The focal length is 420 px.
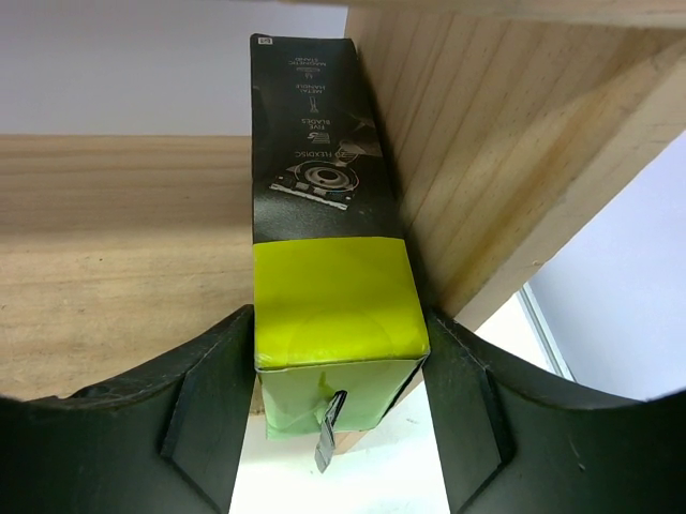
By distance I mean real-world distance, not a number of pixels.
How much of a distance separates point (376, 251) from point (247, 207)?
15.2 cm

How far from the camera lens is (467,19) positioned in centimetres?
11.7

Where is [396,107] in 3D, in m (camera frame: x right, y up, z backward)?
(0.023, 0.062, -0.176)

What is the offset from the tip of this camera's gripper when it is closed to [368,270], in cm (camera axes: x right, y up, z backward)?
(1.2, 1.4, 1.1)

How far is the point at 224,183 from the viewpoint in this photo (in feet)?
0.923

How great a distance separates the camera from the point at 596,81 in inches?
2.95

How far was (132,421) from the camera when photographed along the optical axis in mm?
62

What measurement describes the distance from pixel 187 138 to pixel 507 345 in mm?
408

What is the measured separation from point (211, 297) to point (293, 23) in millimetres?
213

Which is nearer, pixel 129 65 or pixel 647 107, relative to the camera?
pixel 647 107

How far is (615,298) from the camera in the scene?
0.457m

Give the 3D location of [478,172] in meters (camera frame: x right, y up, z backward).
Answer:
(0.038, 0.023, -0.116)

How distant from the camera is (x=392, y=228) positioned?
0.149 m

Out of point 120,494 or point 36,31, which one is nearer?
point 120,494

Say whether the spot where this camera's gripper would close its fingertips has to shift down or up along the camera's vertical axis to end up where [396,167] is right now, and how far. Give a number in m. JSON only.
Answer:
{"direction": "up", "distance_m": 0.056}

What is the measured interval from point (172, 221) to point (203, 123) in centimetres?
12.7

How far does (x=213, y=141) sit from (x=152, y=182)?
53 mm

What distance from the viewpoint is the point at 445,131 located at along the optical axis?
13.3 cm

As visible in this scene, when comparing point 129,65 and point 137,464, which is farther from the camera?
point 129,65

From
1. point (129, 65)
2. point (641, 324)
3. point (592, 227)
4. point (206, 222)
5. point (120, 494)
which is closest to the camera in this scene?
point (120, 494)

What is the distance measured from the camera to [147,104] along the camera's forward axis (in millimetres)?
329

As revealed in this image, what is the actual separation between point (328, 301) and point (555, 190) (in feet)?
0.233

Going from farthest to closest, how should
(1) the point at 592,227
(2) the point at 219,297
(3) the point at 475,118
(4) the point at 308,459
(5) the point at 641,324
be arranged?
1. (1) the point at 592,227
2. (5) the point at 641,324
3. (4) the point at 308,459
4. (2) the point at 219,297
5. (3) the point at 475,118

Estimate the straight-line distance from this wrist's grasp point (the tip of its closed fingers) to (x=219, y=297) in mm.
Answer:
111

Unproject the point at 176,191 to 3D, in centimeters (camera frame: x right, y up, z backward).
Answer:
(-10.6, 4.2, -27.2)

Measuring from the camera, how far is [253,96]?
0.182 metres

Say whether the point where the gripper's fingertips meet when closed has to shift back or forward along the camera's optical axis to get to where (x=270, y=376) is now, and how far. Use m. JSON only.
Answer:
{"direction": "back", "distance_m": 0.026}
